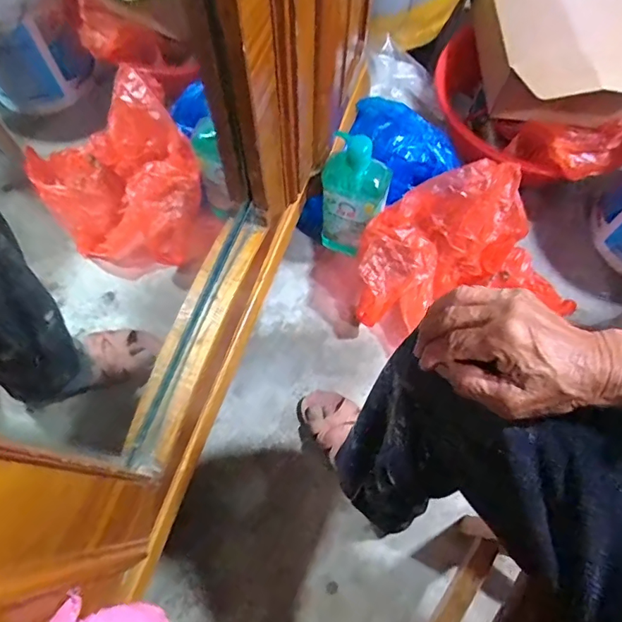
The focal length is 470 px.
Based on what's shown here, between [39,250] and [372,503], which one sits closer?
[372,503]

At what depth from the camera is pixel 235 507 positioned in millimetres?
719

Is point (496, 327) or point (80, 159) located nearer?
point (496, 327)

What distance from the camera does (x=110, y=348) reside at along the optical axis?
75.6cm

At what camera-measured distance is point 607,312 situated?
2.742 ft

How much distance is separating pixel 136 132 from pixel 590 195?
799 millimetres

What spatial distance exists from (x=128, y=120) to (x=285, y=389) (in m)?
0.504

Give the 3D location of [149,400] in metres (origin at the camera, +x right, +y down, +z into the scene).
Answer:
(-0.171, 0.095, 0.504)

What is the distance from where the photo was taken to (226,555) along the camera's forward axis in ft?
2.273

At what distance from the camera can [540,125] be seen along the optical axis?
2.577 feet

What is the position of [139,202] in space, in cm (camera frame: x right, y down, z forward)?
(-27.5, -17.4, 76.3)

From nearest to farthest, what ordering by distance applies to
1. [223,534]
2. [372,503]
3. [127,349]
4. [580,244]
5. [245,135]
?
[245,135] < [372,503] < [223,534] < [127,349] < [580,244]

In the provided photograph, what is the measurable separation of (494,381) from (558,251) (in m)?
0.826

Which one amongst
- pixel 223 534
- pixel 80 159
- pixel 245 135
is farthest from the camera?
pixel 80 159

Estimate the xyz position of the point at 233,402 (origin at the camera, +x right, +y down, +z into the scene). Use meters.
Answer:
(-0.126, 0.147, 0.766)

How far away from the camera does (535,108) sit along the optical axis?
0.747m

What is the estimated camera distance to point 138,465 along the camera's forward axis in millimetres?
482

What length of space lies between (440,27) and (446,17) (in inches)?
0.91

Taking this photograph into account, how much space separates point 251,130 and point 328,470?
1.673 feet

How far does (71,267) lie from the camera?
844mm

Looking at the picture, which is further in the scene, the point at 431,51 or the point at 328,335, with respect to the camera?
the point at 431,51

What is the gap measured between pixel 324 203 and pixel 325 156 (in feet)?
0.239

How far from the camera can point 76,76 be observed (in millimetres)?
916
